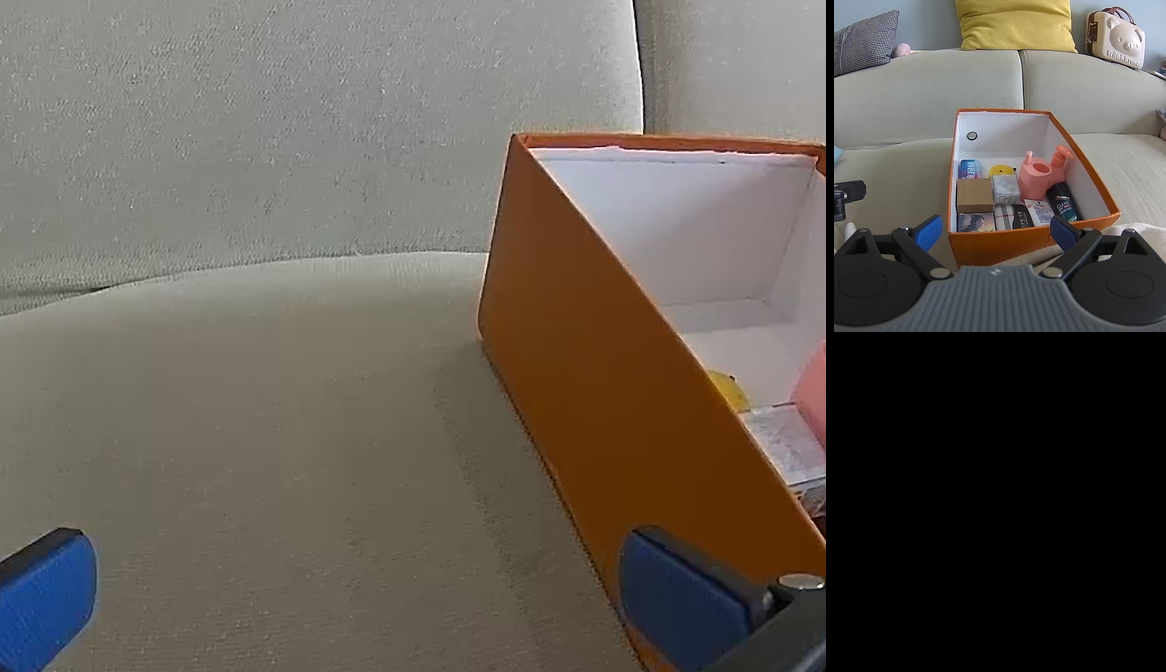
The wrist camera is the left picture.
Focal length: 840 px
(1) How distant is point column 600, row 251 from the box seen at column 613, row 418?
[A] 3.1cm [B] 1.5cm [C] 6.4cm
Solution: C
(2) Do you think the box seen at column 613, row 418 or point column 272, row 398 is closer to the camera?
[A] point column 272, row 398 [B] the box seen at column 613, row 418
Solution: B
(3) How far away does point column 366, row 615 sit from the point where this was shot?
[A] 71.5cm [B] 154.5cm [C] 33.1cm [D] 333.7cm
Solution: C
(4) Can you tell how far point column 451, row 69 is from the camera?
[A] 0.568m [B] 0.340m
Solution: A
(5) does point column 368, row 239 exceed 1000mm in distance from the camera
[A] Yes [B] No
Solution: B
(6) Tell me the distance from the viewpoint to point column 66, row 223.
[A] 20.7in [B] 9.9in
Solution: A
